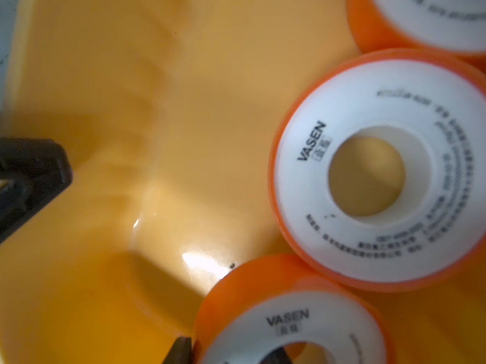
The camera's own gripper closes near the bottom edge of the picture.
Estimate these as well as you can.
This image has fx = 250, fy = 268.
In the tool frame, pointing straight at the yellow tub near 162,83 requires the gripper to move up.
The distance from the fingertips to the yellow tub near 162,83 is 11.2 cm.
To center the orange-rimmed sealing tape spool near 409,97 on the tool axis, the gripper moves 5.7 cm right and 8.3 cm up.
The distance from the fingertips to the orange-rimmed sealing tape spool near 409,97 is 10.2 cm.
